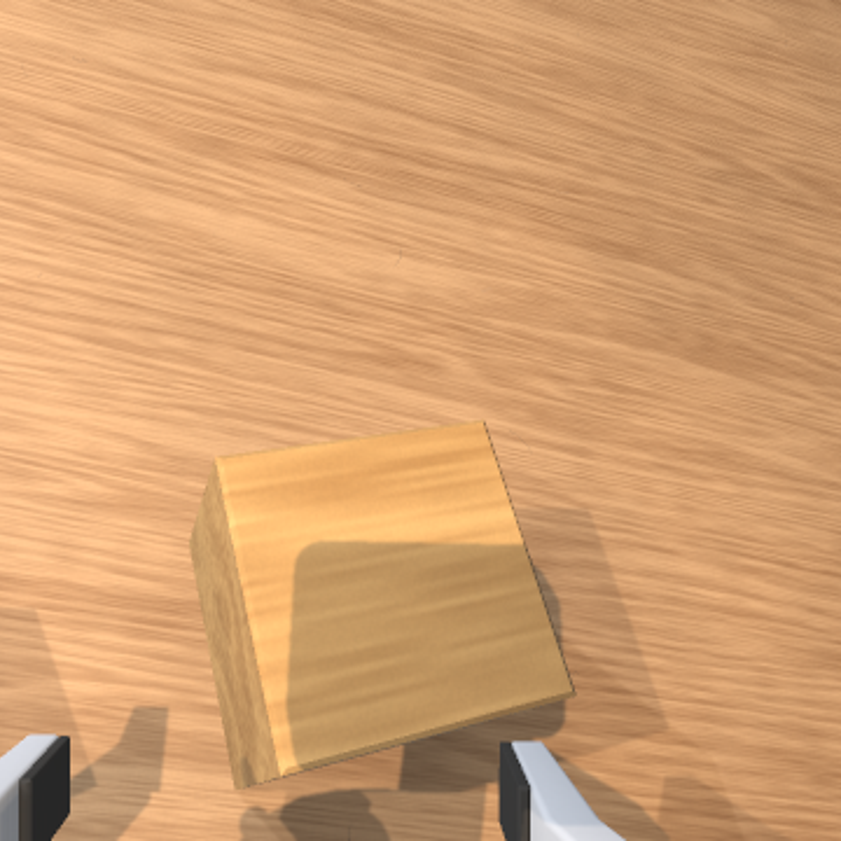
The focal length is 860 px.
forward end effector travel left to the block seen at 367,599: 2.6 centimetres
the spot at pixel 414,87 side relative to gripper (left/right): Right
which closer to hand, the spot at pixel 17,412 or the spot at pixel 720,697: The spot at pixel 17,412
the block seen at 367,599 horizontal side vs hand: Right
